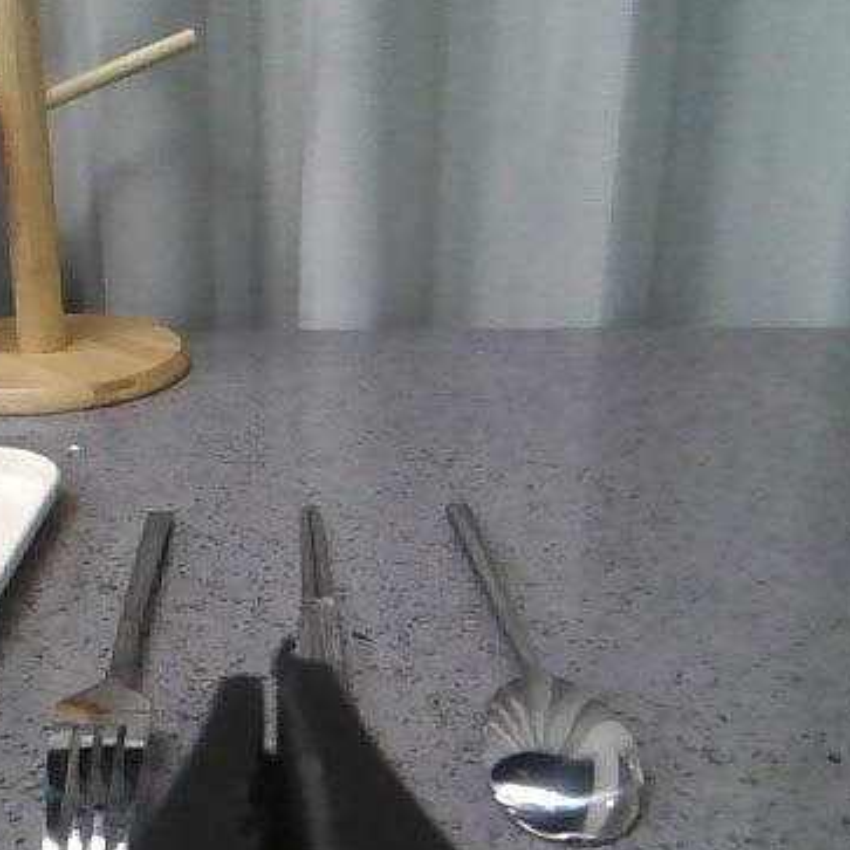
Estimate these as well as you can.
Q: Trimming the image from the top edge downward, which of the fork at <101, 734> or the slim utensil handle at <158, 525> stays visible longer?
A: the fork
Q: Would the fork at <101, 734> need a longer hook than the slim utensil handle at <158, 525> to pull it in to the camera?
A: no
Q: If the camera image is displayed rotated a half-turn, which side, right or left, would the slim utensil handle at <158, 525> be on relative to the silver spoon at <558, 752>?
A: right
Q: Is 'go left' good advice for getting the gripper to the slim utensil handle at <158, 525>, judging by the camera view?
A: yes
Q: Trimming the picture strip by strip from its bottom, does the fork at <101, 734> survive longer than the slim utensil handle at <158, 525>?
A: no
Q: Which sits closer to the frame's left border: the fork at <101, 734> or the silver spoon at <558, 752>?
A: the fork
